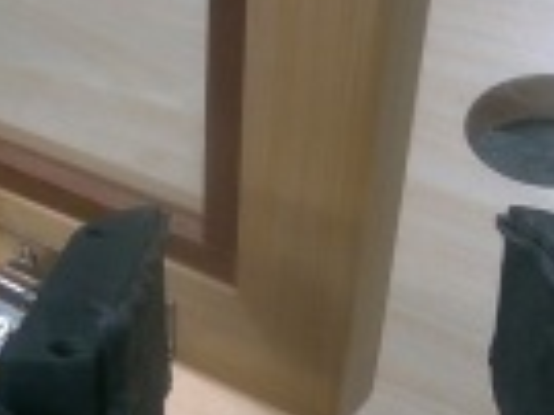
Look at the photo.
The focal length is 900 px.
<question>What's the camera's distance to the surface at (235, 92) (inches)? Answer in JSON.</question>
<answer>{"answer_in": 4.3}</answer>
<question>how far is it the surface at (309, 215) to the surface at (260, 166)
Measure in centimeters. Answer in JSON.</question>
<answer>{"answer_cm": 0.9}</answer>
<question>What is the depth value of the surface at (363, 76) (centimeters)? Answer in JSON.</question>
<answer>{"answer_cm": 10.0}</answer>
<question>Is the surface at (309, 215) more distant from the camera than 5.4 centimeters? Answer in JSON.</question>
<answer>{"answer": true}</answer>
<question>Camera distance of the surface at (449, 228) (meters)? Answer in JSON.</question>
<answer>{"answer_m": 0.246}</answer>
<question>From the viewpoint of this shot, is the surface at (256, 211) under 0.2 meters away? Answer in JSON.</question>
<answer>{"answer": true}</answer>
